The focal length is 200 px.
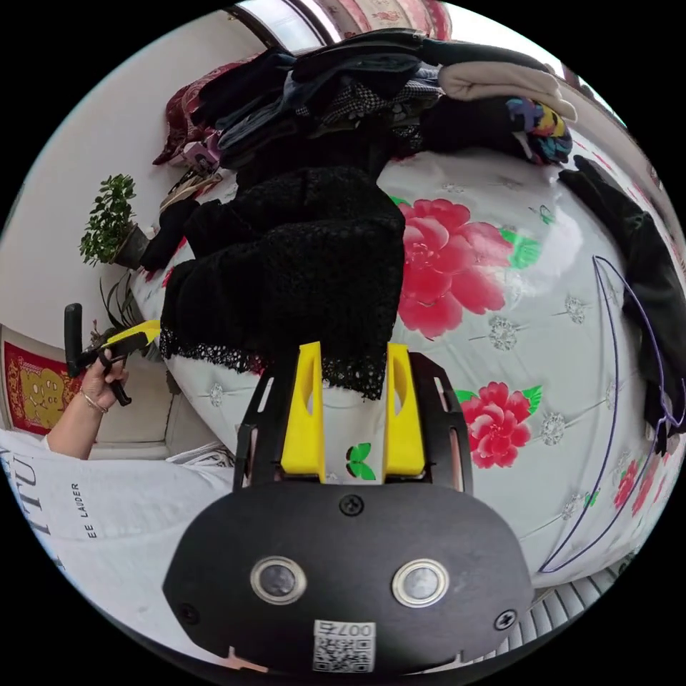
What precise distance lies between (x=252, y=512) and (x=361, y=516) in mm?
29

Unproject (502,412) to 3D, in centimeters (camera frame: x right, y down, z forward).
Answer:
(14.4, 5.6, 13.9)

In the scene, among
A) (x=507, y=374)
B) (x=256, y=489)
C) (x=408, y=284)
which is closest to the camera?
(x=256, y=489)

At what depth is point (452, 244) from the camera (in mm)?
190

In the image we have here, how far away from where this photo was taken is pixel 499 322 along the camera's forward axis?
157 mm

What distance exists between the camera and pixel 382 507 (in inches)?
1.68

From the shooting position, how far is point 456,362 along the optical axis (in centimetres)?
16.4

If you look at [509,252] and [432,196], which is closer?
[509,252]

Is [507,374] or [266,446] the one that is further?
[507,374]

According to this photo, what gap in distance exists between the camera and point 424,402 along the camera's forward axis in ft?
0.25

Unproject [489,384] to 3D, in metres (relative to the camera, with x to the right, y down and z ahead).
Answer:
(0.132, 0.031, 0.149)

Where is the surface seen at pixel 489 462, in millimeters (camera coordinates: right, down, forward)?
(131, 100, 132)

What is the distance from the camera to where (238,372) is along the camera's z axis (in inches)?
9.48

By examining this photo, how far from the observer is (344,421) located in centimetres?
18.4

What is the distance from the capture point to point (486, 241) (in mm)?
177

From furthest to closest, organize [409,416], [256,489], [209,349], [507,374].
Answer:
[209,349] → [507,374] → [409,416] → [256,489]

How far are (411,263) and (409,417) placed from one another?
0.602 ft

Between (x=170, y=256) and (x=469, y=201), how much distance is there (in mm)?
759

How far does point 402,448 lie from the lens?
63 mm

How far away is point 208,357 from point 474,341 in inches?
13.42

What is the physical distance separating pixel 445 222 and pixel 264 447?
282 millimetres

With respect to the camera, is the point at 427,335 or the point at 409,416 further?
the point at 427,335

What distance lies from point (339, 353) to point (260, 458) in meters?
0.15
